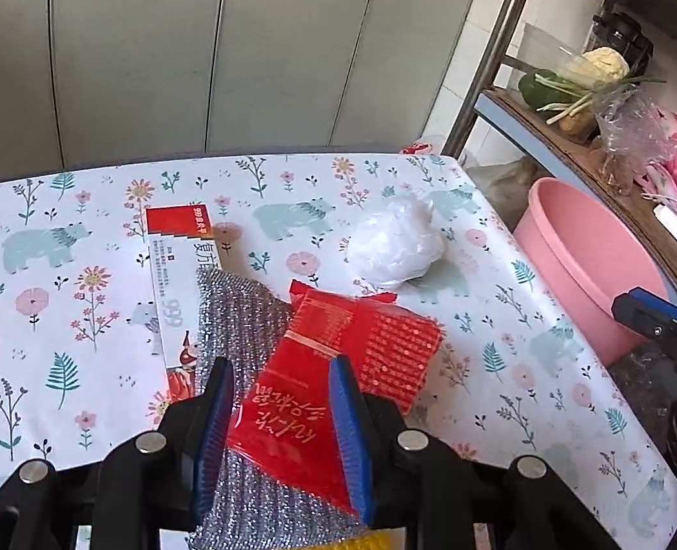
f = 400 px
Operator: The flat carton near x=175, y=276: more than 13 centimeters from the lens or not?
Robot: yes
Operator: Would you say point x=77, y=291 is behind the crumpled plastic ball near x=394, y=247, depth-wise, from the camera's view?
Robot: no
Operator: What distance is point x=149, y=62 from the camera at? Tell me briefly.
Robot: Somewhere near 75.3 centimeters.
Operator: depth of point x=417, y=353
Tell me briefly.
Robot: Estimated at 18.5 centimeters.
Operator: What's the depth of point x=327, y=358 in this frame? Answer in a sentence.
Robot: I'd estimate 16.4 centimeters.
Operator: Between point x=126, y=345 and the crumpled plastic ball near x=394, y=247, what's the distance? Tell me briefly.
Robot: Looks like 17.2 centimeters.
Operator: what is distance of point x=219, y=511 to the camera
Tell me briefly.
Robot: 13.4 centimeters.
